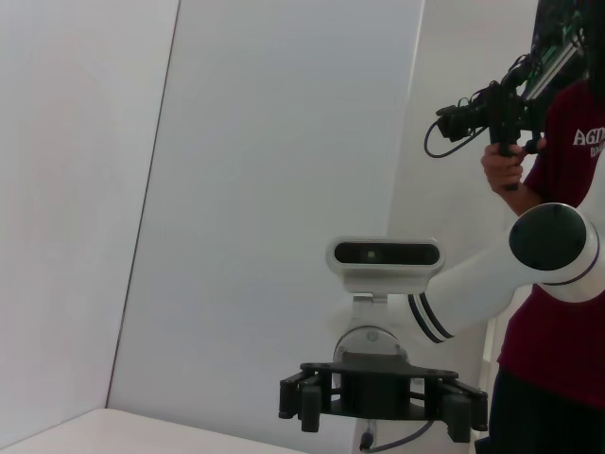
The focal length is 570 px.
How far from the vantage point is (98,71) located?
78.2 centimetres

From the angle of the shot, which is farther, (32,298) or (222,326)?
(222,326)

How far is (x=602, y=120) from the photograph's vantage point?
1035 mm

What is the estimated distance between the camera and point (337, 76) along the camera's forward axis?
0.935 meters

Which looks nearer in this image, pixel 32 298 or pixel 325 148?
pixel 32 298

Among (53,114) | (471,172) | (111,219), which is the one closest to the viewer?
(53,114)

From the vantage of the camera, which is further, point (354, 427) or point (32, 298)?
point (354, 427)

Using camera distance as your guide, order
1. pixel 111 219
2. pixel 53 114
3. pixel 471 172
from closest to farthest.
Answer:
1. pixel 53 114
2. pixel 111 219
3. pixel 471 172

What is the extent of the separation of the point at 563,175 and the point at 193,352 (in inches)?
29.56

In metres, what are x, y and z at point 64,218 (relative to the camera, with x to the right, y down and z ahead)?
(-0.300, -0.014, 0.753)

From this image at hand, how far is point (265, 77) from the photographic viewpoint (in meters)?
0.950

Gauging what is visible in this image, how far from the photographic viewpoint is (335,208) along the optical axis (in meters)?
0.916

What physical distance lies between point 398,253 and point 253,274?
1.496 feet

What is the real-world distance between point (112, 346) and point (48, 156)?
1.169 ft

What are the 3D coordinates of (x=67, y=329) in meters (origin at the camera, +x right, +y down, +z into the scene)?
(-0.312, 0.137, 0.793)

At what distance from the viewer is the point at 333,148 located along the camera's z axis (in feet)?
3.037

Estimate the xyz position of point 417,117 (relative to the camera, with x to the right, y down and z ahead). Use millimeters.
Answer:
(404, -374, 1930)

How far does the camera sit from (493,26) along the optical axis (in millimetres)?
1883

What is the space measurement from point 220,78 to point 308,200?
0.254m

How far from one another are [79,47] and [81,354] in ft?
1.393

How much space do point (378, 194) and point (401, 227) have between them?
103.3cm

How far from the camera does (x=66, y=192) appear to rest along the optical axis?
29.41 inches

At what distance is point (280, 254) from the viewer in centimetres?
92.1
